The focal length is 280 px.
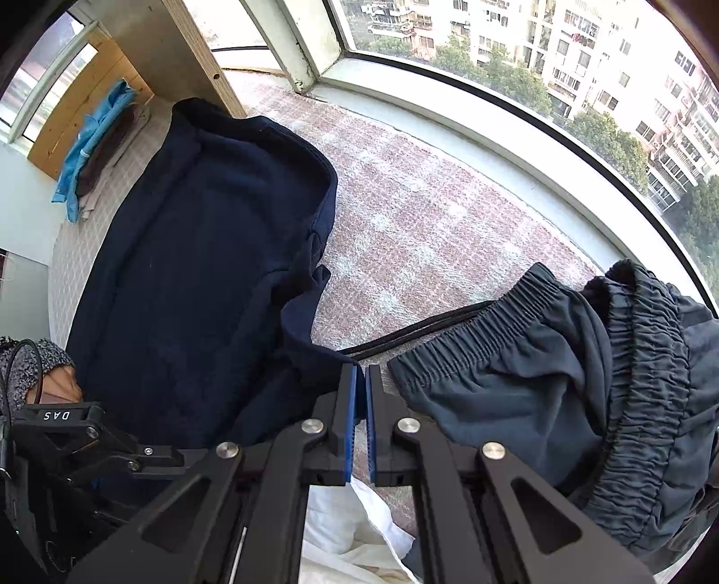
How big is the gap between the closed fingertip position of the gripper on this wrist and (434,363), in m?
0.043

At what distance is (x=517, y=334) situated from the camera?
136 millimetres

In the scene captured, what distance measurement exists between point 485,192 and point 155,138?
1.846 feet

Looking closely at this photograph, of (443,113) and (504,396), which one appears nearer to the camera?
(504,396)

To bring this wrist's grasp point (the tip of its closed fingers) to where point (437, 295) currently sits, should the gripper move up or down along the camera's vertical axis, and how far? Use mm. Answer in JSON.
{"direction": "up", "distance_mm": 39}

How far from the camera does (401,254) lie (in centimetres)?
19.1

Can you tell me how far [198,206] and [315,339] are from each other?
0.181 meters

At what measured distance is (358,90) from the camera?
226mm

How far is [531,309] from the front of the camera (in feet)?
0.447

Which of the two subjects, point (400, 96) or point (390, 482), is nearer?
point (390, 482)

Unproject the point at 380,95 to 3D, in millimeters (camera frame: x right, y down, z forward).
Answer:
(19, -197, 214)

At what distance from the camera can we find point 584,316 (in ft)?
0.386

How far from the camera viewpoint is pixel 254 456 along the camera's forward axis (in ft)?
0.215

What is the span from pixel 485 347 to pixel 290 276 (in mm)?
129

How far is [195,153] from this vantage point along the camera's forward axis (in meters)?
0.245

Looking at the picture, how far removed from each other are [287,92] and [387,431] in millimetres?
356

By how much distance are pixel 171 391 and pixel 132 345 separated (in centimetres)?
8.3

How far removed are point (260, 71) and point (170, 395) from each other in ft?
1.457

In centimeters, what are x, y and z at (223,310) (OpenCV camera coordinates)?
(-11.0, 0.9, 20.4)

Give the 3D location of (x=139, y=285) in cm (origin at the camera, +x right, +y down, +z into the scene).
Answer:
(-24.6, -1.5, 23.4)

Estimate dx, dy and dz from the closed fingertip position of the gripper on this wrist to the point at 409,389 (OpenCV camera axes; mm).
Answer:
(26, 13, 16)

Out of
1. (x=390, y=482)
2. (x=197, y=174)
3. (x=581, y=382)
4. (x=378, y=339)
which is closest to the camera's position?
(x=390, y=482)

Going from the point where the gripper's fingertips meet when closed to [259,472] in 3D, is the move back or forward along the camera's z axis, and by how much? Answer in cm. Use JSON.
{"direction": "back", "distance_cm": 6.8}

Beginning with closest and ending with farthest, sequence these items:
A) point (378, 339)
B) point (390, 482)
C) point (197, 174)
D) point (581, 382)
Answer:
point (390, 482), point (581, 382), point (378, 339), point (197, 174)

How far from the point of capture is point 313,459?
6.6 cm

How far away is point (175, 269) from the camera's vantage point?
22.4 centimetres

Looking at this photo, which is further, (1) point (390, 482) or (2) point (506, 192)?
(2) point (506, 192)
